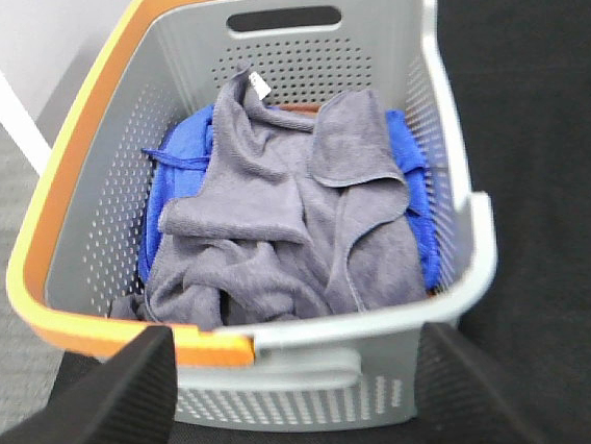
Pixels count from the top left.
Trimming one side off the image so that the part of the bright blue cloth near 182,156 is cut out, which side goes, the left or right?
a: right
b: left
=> b
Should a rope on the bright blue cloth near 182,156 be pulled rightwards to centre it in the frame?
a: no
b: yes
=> b
